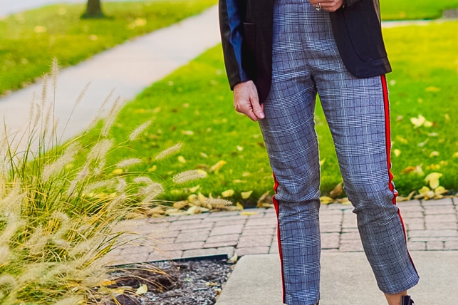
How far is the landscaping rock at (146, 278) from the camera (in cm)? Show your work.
Opposite edges: (108, 273), (177, 279)
Physical size: about 28.5 cm
Size in the image = sqrt((177 - 108)^2 + (279 - 273)^2) = 69 px
Focal length: about 960 px
Depth = focal length * physical size / size in the image = 960 * 28.5 / 69 = 396.5 cm
